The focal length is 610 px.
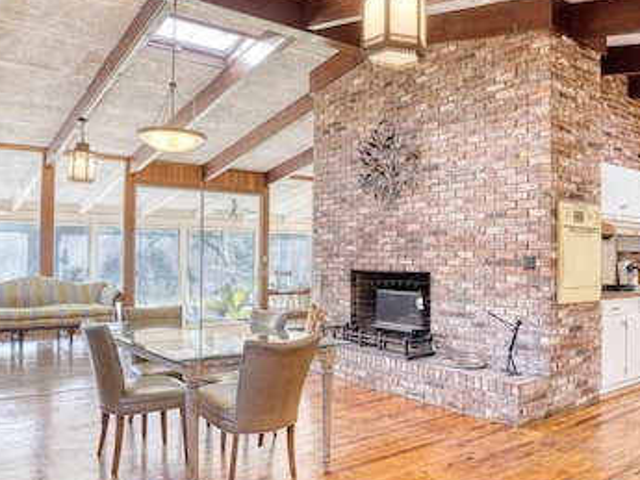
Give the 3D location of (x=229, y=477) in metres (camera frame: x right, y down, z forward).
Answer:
(-0.48, 1.30, 3.40)

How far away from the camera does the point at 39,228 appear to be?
9648 millimetres

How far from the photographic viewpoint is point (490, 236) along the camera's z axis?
200 inches

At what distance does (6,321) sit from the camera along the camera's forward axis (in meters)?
7.96

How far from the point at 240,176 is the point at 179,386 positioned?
25.8 ft

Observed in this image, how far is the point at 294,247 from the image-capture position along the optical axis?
1266 cm

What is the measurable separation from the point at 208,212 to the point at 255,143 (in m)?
2.45

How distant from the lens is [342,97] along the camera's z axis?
270 inches

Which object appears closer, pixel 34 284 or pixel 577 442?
pixel 577 442

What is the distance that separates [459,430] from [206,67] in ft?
16.8

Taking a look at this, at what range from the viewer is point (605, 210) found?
5.83 meters

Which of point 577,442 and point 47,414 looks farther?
point 47,414

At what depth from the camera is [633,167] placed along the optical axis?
263 inches

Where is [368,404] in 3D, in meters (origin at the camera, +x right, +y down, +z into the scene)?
(0.42, 1.38, 5.10)

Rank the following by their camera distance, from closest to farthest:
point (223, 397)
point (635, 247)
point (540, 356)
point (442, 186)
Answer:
1. point (223, 397)
2. point (540, 356)
3. point (442, 186)
4. point (635, 247)

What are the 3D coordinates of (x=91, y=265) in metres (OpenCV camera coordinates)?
(-3.61, 0.43, 10.32)

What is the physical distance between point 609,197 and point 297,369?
4.14 meters

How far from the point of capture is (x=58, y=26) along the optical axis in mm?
6149

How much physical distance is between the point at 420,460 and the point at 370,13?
102 inches

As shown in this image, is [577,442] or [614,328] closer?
[577,442]

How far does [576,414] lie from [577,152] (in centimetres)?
214

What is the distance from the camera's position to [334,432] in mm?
4321

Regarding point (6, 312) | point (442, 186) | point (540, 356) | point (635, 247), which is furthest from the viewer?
point (6, 312)
